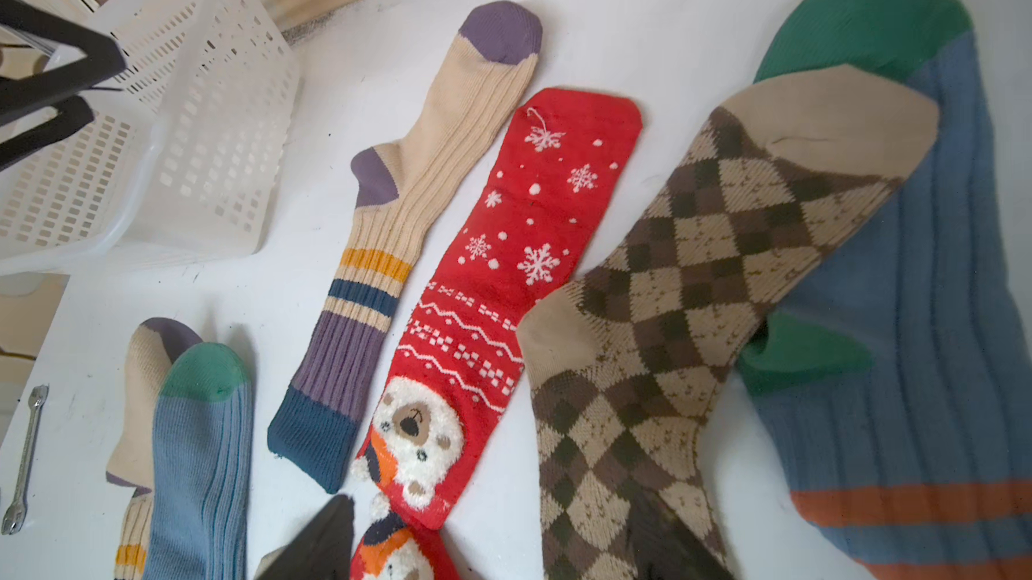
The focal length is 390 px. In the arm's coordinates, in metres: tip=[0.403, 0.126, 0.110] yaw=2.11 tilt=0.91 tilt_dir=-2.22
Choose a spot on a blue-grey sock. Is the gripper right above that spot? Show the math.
Blue-grey sock: pixel (913, 317)
Where the gripper would land: (569, 493)
Error right in the picture ≈ 0.126 m
Error up in the picture ≈ 0.059 m
Picture right, in the arm's axes = (cos(yaw), sin(yaw)) = (cos(2.11), sin(2.11)) = (-0.513, 0.858)
Picture up, in the arm's axes = (-sin(yaw), cos(yaw)) = (-0.858, -0.513)
Move = error right × picture right + error up × picture up = 0.126 × (-0.513, 0.858) + 0.059 × (-0.858, -0.513) = (-0.115, 0.078) m
New position = tip + move = (0.403, 0.126) + (-0.115, 0.078) = (0.288, 0.204) m
Length of the move = √((-0.115)² + 0.078²) = 0.139 m
Lined up (within 0.02 m)? 0.139 ≥ 0.02, so no
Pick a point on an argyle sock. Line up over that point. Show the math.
Argyle sock: pixel (703, 245)
Where the gripper would land: (569, 493)
Error right in the picture ≈ 0.067 m
Error up in the picture ≈ 0.097 m
Picture right, in the arm's axes = (cos(yaw), sin(yaw)) = (cos(2.11), sin(2.11)) = (-0.513, 0.858)
Picture up, in the arm's axes = (-sin(yaw), cos(yaw)) = (-0.858, -0.513)
Move = error right × picture right + error up × picture up = 0.067 × (-0.513, 0.858) + 0.097 × (-0.858, -0.513) = (-0.118, 0.008) m
New position = tip + move = (0.403, 0.126) + (-0.118, 0.008) = (0.285, 0.134) m
Length of the move = √((-0.118)² + 0.008²) = 0.118 m
Lined up to begin with (within 0.02 m)? 0.118 ≥ 0.02, so no
